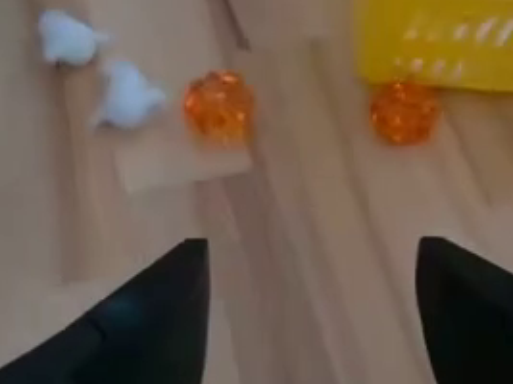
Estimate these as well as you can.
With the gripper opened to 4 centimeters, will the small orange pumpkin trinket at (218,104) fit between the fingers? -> yes
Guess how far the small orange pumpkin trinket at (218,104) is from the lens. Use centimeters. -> 20.6 centimeters
